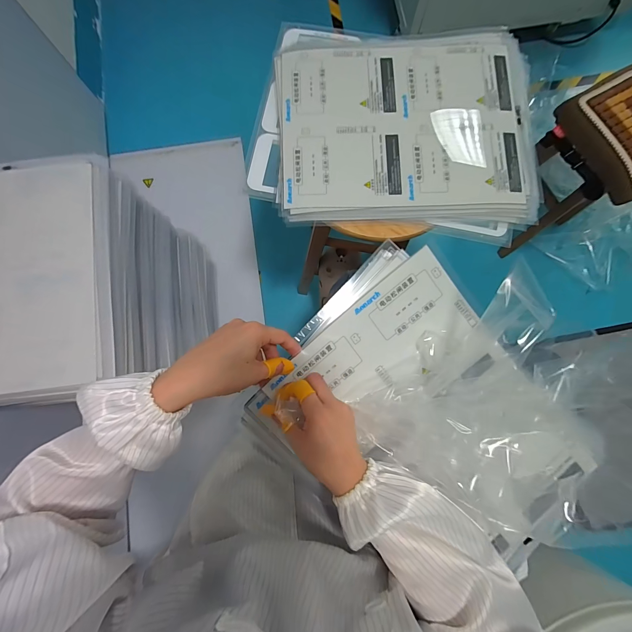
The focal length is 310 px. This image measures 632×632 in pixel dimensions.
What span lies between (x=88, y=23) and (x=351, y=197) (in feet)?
5.309

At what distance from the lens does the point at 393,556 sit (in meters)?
0.300

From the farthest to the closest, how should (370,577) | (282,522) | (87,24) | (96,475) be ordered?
(87,24)
(282,522)
(370,577)
(96,475)

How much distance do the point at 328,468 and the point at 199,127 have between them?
6.886ft

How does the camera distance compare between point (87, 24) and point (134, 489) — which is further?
point (87, 24)

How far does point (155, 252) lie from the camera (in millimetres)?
679

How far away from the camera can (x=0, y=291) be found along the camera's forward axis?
19.46 inches

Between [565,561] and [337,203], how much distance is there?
843 millimetres

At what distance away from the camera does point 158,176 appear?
1165 millimetres

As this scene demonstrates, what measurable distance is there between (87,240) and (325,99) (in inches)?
18.09

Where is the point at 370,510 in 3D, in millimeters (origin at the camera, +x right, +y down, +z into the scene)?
(52, 186, 291)

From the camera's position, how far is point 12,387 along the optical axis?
500mm

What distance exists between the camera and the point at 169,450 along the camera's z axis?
279mm

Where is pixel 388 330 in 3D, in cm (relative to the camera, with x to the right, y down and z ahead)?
(9.3, 1.9, 39.3)

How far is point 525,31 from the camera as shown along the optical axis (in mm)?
1195

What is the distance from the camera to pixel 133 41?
142.4cm

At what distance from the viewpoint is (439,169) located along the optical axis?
467mm

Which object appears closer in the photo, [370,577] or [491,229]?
[370,577]

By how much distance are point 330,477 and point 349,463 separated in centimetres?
2.4

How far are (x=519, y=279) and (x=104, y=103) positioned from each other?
183.1 centimetres

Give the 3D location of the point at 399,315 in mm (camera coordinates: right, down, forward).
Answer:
(107, 0, 395)

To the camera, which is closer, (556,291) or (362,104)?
(362,104)

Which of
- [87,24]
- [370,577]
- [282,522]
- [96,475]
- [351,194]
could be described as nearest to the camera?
[96,475]
